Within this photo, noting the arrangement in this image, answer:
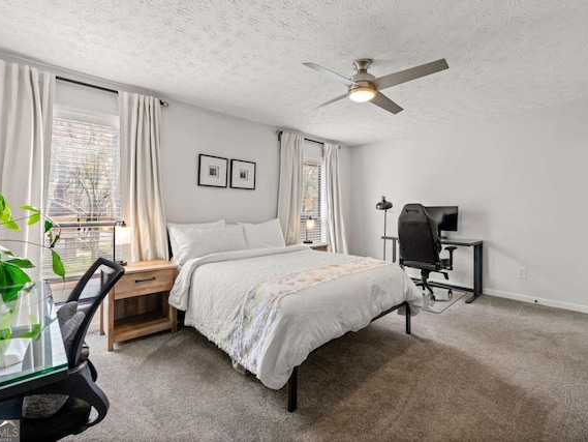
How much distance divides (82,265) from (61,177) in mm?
852

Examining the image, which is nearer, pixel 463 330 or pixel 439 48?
pixel 439 48

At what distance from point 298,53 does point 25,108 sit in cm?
231

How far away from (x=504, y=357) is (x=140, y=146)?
381cm

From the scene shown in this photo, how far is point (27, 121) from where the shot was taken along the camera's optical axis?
2.35 m

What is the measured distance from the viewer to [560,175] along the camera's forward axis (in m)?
3.63

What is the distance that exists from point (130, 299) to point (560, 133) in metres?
5.23

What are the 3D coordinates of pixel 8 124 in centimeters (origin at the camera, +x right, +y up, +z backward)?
(-232, 78, -227)

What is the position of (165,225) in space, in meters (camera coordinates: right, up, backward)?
(-1.40, -0.04, -3.12)

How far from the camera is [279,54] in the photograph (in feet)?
7.69

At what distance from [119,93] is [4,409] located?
111 inches

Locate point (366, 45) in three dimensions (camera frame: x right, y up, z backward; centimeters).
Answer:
(54, 133, -221)

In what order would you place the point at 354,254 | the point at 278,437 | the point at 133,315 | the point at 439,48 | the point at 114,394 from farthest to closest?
the point at 354,254 → the point at 133,315 → the point at 439,48 → the point at 114,394 → the point at 278,437

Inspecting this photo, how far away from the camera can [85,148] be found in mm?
2776

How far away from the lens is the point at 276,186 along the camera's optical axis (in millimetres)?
4376

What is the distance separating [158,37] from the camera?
2098 mm

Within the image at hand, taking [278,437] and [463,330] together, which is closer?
[278,437]

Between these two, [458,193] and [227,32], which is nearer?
[227,32]

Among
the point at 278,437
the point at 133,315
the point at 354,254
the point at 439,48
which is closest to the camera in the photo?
the point at 278,437

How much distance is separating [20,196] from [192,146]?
1.69 meters

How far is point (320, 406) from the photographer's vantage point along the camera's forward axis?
174cm

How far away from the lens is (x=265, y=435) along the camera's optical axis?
59.1 inches

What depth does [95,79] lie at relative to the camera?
108 inches
